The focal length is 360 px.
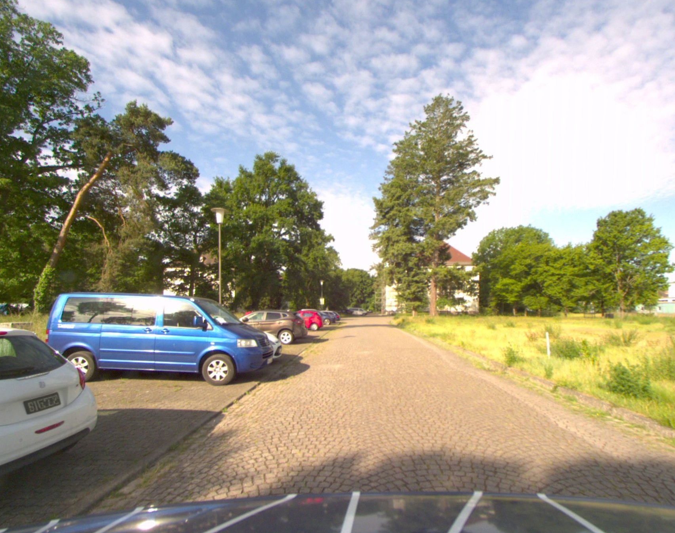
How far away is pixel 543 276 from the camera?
155 ft

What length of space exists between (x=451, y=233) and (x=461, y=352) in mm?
37563

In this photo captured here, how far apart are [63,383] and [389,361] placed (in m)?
8.62

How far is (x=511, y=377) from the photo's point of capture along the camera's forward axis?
336 inches

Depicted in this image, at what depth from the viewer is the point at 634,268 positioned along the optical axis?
32644 mm

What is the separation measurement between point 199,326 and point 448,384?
5.49 m

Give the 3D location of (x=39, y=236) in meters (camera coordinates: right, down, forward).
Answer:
(-23.99, -2.24, 31.25)

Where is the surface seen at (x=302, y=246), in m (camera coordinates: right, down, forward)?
(-5.30, -2.98, 59.26)

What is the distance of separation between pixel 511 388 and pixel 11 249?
122ft

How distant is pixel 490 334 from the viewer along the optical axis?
66.3 ft

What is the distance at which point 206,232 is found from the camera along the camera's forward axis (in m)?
47.3

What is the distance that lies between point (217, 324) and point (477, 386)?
5.84 metres

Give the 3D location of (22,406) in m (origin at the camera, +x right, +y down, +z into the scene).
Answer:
(-2.71, 1.22, 3.15)

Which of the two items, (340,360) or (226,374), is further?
(340,360)

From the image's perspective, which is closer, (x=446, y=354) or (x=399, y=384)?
(x=399, y=384)

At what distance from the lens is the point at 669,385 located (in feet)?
20.4

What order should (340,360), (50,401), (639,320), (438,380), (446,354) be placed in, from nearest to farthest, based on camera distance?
(50,401) → (438,380) → (340,360) → (446,354) → (639,320)

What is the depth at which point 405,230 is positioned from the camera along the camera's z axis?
48.1 meters

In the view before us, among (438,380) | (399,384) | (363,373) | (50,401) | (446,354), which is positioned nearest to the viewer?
(50,401)

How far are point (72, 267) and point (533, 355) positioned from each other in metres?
42.7

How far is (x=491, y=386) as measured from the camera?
7.48 meters

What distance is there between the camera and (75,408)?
12.4ft

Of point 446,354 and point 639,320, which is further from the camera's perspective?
point 639,320
